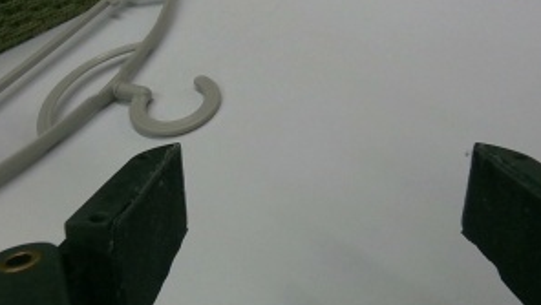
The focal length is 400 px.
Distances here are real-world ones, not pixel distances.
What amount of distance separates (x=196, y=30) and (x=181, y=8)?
0.05 m

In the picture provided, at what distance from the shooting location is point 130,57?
0.34 metres

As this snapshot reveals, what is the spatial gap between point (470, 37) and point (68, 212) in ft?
0.99

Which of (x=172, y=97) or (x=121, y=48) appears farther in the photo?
(x=121, y=48)

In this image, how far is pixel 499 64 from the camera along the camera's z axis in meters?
0.27

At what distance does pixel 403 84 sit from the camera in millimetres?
268

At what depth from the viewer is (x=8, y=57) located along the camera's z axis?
0.38 metres

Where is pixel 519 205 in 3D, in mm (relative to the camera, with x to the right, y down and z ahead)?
(52, 11, 80)

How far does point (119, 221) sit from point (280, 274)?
0.422 feet

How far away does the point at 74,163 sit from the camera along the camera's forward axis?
0.26 m

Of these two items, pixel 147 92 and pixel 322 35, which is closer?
pixel 147 92

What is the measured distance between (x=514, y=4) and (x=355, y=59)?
0.15 meters

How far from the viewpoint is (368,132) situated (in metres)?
0.24

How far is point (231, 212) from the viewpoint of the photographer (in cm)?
21.5

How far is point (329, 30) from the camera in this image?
330mm

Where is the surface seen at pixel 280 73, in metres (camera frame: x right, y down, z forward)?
(0.008, -0.059, 0.296)

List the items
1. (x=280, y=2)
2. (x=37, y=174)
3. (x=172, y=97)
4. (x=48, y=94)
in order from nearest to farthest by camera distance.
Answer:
1. (x=37, y=174)
2. (x=172, y=97)
3. (x=48, y=94)
4. (x=280, y=2)

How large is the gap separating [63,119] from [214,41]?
0.445 feet

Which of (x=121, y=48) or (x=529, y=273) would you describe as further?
(x=121, y=48)

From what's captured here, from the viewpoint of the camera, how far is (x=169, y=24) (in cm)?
37.7

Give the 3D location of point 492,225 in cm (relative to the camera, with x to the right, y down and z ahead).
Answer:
(5.1, 1.7, 8.9)

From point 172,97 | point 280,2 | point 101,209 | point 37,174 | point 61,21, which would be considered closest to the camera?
point 101,209

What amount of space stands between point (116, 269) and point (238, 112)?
21.0cm
